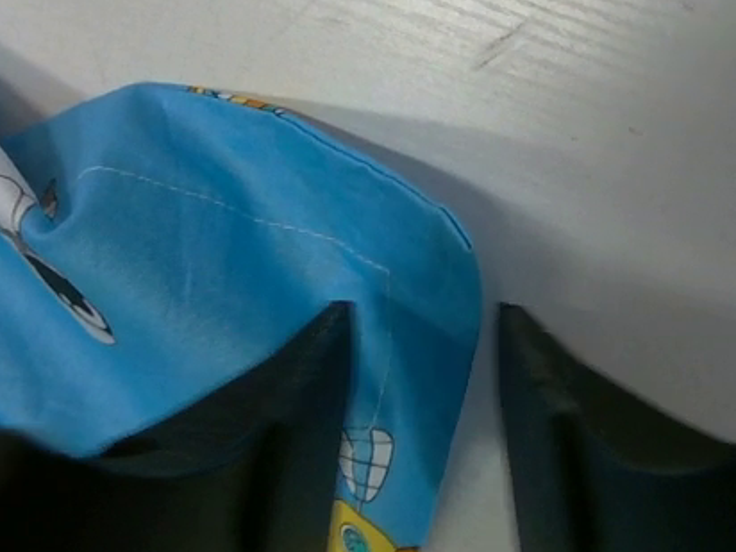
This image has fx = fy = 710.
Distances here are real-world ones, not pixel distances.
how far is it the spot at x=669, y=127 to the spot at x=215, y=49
~102 millimeters
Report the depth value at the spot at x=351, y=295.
~148 millimeters
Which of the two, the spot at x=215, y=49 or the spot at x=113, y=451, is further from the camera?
the spot at x=215, y=49
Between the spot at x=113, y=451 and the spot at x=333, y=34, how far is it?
~106 millimeters
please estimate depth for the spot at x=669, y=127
~134 millimeters
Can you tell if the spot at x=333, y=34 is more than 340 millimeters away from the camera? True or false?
false
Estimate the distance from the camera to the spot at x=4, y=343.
~188 millimeters
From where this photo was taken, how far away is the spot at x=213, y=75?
~164 millimeters
